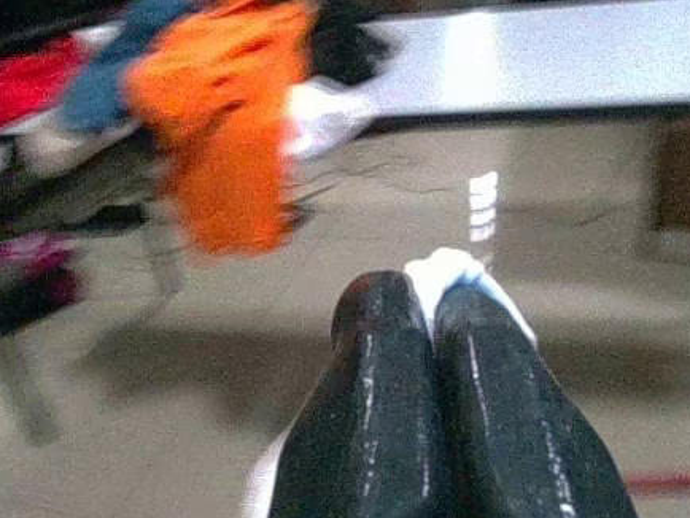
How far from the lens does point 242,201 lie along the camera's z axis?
0.844 metres

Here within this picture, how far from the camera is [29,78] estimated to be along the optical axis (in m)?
1.061

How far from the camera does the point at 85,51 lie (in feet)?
3.621

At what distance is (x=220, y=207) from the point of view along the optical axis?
0.866 metres

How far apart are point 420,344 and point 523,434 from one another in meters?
0.019

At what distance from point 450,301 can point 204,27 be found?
0.886 meters

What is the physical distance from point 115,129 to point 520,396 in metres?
0.887

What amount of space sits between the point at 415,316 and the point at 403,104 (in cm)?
79.6

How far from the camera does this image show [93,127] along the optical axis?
2.829ft

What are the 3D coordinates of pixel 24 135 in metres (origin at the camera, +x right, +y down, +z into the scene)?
(-0.459, -0.177, 0.934)

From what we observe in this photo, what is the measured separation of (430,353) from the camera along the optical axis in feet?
0.254

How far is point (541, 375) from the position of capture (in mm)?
69

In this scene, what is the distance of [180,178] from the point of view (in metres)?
0.869

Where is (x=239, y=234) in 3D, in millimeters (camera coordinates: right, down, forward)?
(-141, -33, 869)

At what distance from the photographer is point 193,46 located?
0.868 meters

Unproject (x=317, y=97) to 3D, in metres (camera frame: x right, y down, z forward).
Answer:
(-0.036, -0.210, 0.832)
